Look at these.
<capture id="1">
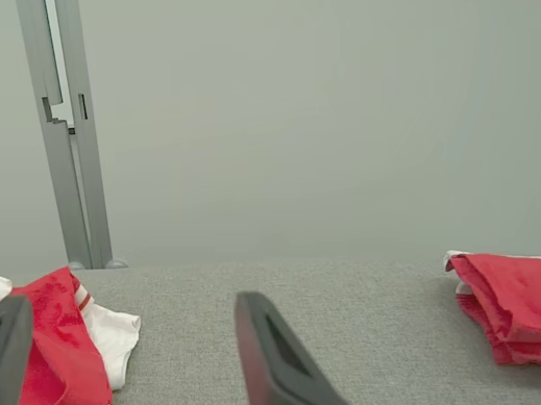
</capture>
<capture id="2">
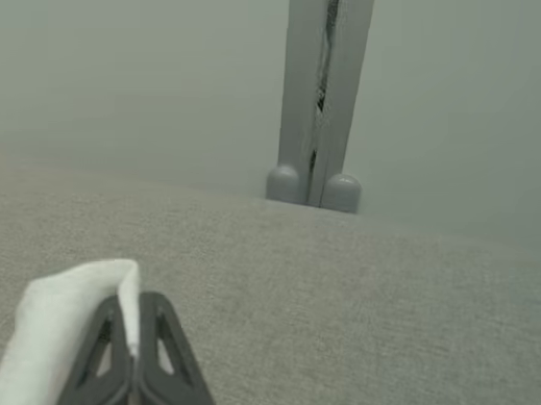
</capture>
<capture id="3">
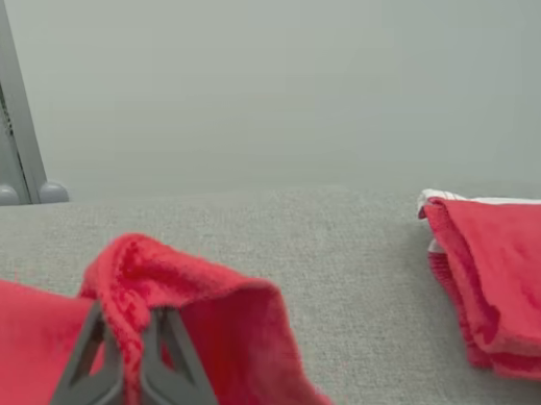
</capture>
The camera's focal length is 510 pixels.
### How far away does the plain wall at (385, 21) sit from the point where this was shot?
25.2 inches

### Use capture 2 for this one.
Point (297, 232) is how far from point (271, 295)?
2.7 inches

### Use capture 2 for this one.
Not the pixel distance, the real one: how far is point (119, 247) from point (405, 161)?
16.0 inches

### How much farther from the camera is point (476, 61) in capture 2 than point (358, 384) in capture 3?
12.6 inches

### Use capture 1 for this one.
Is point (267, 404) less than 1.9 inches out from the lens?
No

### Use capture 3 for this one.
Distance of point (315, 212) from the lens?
14.9 inches

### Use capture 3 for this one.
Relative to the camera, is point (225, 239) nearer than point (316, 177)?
Yes

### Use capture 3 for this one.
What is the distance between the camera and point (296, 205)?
15.3 inches

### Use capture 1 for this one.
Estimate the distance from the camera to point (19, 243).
30.2 inches

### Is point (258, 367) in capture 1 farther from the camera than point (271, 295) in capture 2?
No

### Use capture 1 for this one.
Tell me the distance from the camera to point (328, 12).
28.4 inches

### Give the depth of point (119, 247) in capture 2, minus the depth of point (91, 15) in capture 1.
-14.7 inches

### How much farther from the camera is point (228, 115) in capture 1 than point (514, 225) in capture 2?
4.2 inches

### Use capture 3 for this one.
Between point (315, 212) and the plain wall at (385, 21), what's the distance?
13.5 inches

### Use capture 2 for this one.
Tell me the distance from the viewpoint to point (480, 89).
22.7 inches

